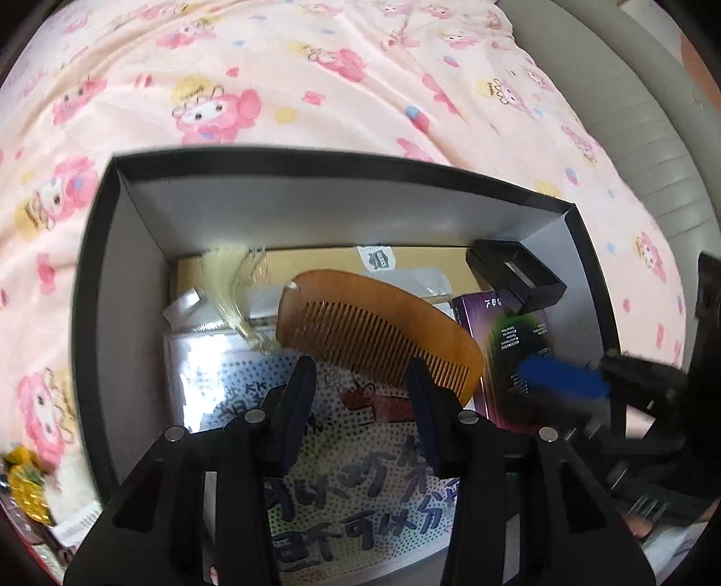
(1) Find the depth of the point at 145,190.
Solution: Estimated at 8.2 centimetres.
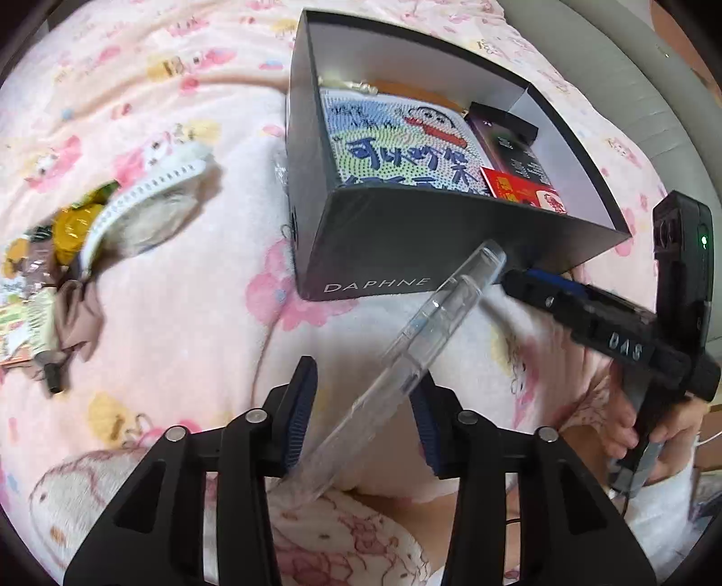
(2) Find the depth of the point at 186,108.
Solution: Estimated at 19.3 centimetres.
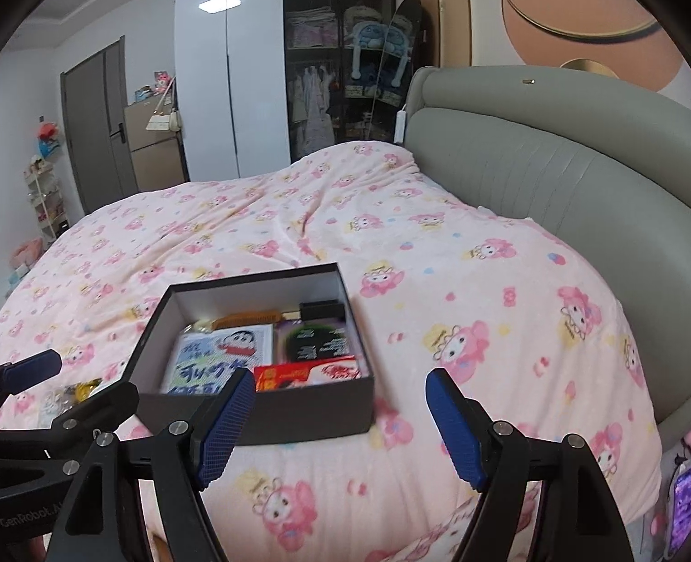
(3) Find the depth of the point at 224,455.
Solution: Estimated at 7.2 centimetres.
